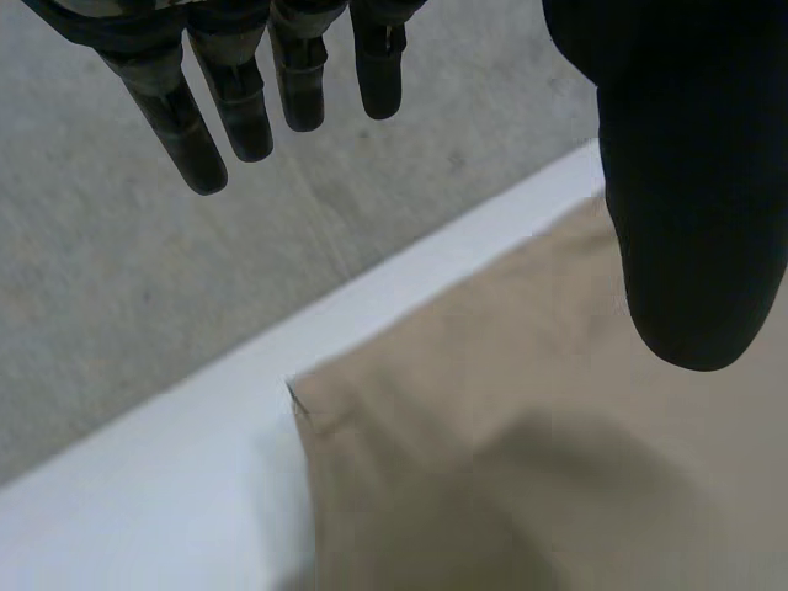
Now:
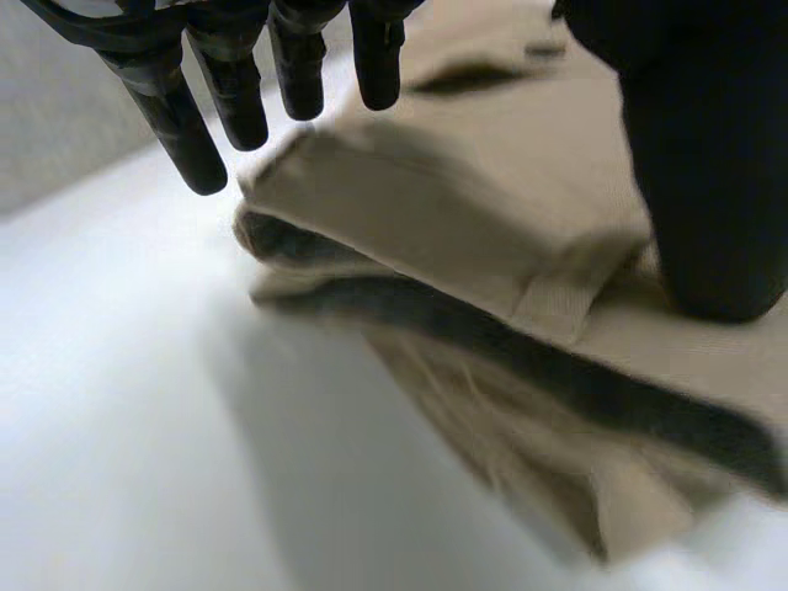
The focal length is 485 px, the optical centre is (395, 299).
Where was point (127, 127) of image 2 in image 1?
[305, 280]
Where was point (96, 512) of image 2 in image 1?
out of view
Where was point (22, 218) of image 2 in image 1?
[221, 365]
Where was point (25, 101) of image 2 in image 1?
[231, 266]
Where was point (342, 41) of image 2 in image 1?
[484, 190]
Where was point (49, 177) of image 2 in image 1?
[242, 328]
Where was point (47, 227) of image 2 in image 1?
[250, 373]
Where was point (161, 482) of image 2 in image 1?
out of view
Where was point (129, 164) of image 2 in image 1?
[308, 312]
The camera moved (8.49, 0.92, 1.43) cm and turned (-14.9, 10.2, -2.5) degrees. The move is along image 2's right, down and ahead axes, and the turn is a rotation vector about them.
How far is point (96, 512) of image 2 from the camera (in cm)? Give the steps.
Match in image 1: out of view, so can't triangulate
Depth by eye ≈ 15.8 cm
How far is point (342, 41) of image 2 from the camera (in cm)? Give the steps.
Match in image 1: (484, 190)
Lens distortion: small
Without the rotation = (484, 190) rotated by (14.9, -10.2, 2.5) degrees = (409, 52)
Parallax in x = 409 - 342 = 67 px
Pixels from centre = 409 - 395 = 14 px
Depth = (focal length · move right - pixels from centre · move ahead) / parallax = (485 · 8.49 - 14 · 1.43) / 67 = (4117.65 - 20.02) / 67 = 4097.63 / 67 = 61.2 cm
